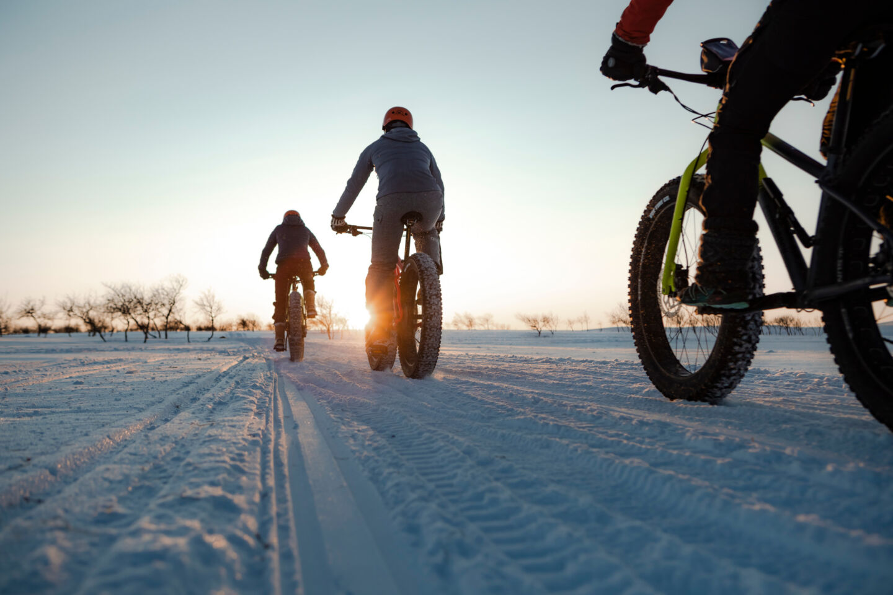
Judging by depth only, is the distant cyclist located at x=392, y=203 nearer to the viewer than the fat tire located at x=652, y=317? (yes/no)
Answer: No
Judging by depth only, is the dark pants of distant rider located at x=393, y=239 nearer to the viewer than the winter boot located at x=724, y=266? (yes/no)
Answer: No
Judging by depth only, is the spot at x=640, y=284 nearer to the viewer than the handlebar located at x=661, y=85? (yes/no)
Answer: No
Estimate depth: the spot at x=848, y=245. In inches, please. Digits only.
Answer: 47.1
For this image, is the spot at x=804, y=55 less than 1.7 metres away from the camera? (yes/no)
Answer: Yes
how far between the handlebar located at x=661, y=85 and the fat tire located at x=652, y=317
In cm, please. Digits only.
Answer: 86.6
